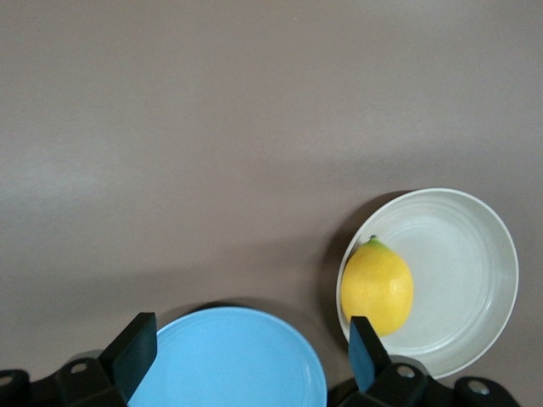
Suppose a robot drags the lemon a little to the right. Relative to the image, is that away from the centre or toward the centre?
Away from the centre.
The beige plate at x=475, y=253 would fall on which page of a book spread, left or right, if the image is printed mirrored?
Left.
Should a planner that only sees the left half of the picture be able to grasp the lemon?
No.
